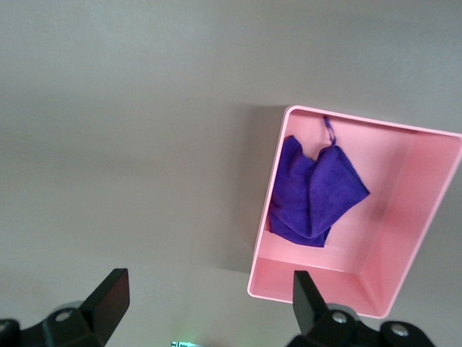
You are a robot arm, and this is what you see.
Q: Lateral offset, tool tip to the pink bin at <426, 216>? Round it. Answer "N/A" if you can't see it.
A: right by 0.30 m
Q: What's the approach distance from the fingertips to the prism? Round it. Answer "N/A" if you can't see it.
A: N/A
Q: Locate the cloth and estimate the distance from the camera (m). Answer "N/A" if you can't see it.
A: <313, 191>, 0.48 m
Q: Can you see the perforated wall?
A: nope
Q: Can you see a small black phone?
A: nope
